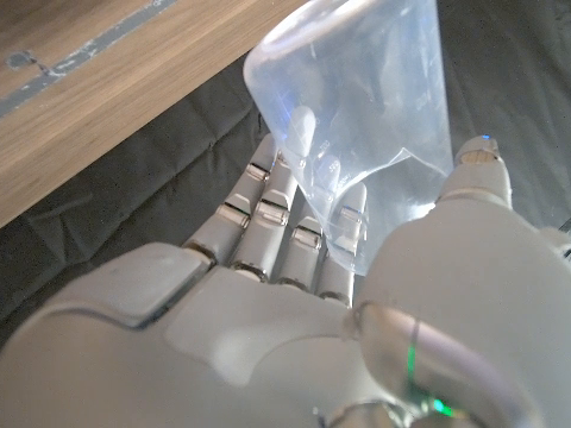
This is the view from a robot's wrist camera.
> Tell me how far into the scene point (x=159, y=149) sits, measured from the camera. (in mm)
Looking through the camera, point (x=159, y=149) is about 463mm away.
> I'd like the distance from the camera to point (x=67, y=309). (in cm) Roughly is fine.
The camera sees point (x=67, y=309) at a depth of 6cm.
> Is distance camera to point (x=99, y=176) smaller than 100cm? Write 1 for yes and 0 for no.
1
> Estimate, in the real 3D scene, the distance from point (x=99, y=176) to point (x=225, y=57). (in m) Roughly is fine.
The estimated distance from point (x=225, y=57) to point (x=99, y=176) is 0.26m.
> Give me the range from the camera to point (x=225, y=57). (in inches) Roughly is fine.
From the lens, point (x=225, y=57) is about 16in away.
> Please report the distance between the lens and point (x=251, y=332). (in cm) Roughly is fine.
Along the camera's viewing axis, point (x=251, y=332) is 6cm out.
